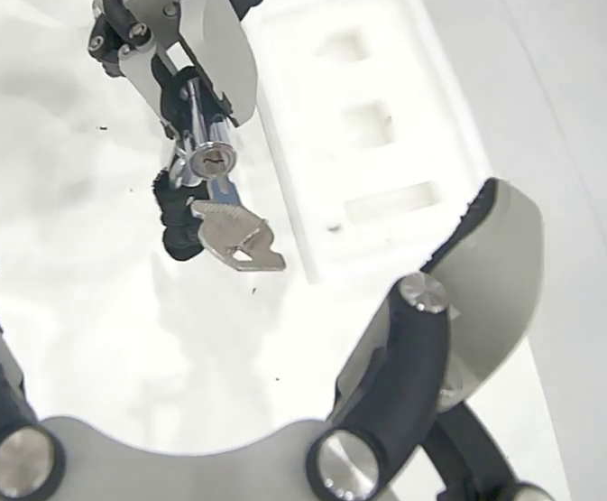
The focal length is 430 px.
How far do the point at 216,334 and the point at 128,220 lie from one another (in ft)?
0.486

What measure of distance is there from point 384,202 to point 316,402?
210 millimetres

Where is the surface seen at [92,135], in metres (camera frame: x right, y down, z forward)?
(-0.228, -0.121, 0.422)

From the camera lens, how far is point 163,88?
0.560ft

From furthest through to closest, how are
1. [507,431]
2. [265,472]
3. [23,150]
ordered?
1. [507,431]
2. [23,150]
3. [265,472]

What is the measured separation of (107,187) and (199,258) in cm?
12.4

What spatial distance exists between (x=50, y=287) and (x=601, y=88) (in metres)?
1.559

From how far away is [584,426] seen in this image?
4.140ft

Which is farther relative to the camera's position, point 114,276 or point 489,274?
point 114,276

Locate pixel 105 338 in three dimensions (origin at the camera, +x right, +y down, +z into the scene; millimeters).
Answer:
(-198, 91, 422)

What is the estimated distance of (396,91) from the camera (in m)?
0.470

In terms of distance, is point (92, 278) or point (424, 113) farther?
point (424, 113)

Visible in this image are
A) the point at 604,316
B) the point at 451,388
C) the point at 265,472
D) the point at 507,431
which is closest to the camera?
the point at 265,472

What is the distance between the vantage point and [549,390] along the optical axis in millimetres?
1249

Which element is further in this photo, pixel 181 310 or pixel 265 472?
pixel 181 310

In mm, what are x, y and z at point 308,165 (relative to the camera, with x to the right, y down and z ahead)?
(4, -86, 443)

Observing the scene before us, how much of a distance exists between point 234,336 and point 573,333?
43.93 inches

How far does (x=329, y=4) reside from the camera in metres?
0.454

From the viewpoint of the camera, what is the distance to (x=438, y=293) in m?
0.087

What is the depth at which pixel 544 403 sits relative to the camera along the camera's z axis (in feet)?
1.697

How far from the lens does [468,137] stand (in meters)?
0.478

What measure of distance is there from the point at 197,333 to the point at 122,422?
0.362 ft

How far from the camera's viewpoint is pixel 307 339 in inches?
18.48
